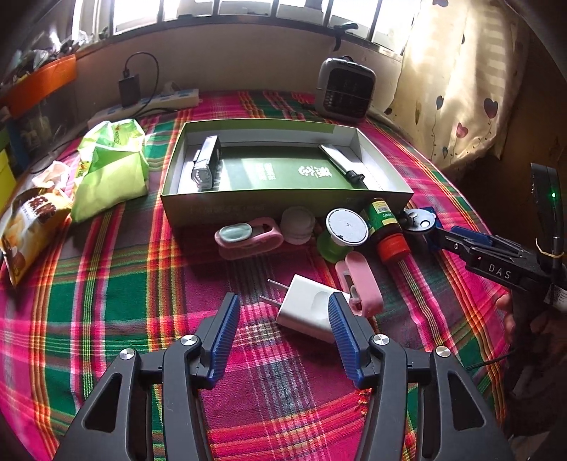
**With only the camera's flash lighting them and equally reflective surfaces, which should I tell someone will look dimmer, the power strip or the white charger plug?**
the power strip

**If a loop walks image rows from top to bottom, which of the power strip or the pink clip does it hit last?**
the pink clip

**Looking through the camera, which side of the stapler does the white charger plug not sit on, right or left?**
left

**Cutting the photo along a vertical line between the pink clip and the power strip, which half, left or right, would the power strip end up in?**
left

**Reading this photo left to right like a line of text, which comes first, the stapler or the white round puff?**
the stapler

**Moving from the white charger plug to the power strip, does the horizontal pixel coordinate increase?**
no

